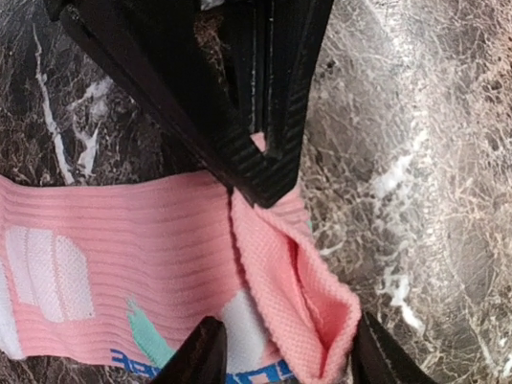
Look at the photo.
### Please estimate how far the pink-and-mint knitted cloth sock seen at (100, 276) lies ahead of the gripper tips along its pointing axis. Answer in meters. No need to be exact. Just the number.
0.02

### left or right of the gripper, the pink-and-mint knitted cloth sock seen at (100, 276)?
left

